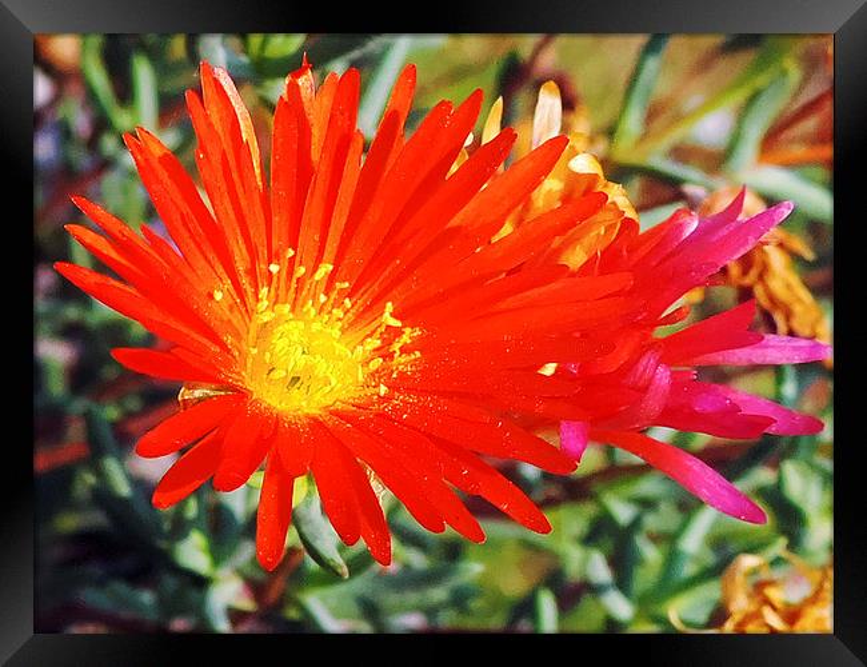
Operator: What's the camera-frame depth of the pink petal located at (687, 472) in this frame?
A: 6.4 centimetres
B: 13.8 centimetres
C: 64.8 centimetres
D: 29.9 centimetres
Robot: B
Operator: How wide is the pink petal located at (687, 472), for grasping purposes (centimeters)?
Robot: 0.3 centimetres
